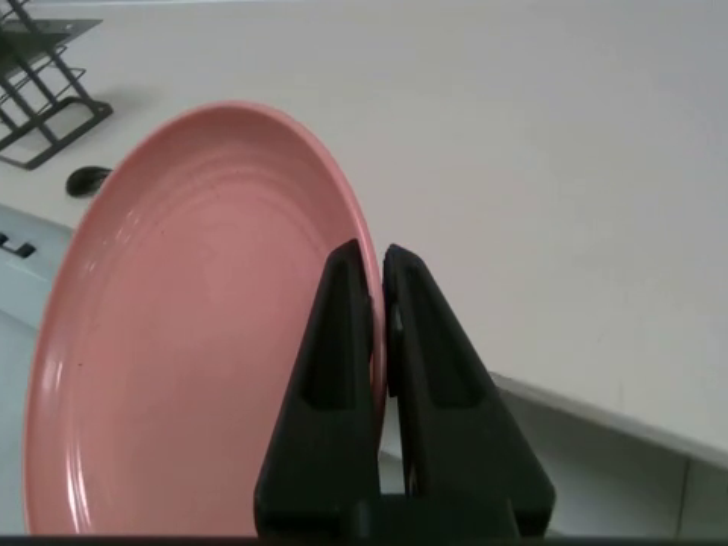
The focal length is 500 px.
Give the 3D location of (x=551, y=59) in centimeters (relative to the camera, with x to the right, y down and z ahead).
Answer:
(21.2, -24.3, 57.3)

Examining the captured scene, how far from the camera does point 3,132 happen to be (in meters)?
0.753

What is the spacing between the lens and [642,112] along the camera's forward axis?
18.96 inches

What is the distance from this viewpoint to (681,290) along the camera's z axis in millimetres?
347

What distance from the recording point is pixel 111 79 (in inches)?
31.15

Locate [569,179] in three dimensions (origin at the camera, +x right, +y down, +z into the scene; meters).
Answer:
(0.178, -0.081, 0.439)

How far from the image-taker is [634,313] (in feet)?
1.122

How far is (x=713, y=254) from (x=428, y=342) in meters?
0.357

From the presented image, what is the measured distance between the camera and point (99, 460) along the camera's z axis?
169mm

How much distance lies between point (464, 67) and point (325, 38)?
240mm

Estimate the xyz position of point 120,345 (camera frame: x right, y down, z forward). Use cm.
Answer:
(-8.9, 2.7, 17.6)

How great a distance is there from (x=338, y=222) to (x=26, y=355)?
5.683ft

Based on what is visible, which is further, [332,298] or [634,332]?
[634,332]

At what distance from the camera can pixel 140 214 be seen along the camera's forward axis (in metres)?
0.177

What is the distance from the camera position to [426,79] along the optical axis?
59.3cm

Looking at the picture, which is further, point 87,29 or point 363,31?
point 87,29

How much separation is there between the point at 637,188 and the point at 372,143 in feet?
0.827

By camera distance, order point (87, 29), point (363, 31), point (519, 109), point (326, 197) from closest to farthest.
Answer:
point (326, 197)
point (519, 109)
point (363, 31)
point (87, 29)

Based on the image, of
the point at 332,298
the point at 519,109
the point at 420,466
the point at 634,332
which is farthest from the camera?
the point at 519,109

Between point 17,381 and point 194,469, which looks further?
point 17,381

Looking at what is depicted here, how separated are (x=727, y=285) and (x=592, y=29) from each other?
396 millimetres

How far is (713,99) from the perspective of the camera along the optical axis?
47.6 cm

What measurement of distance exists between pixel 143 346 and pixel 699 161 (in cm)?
45.5
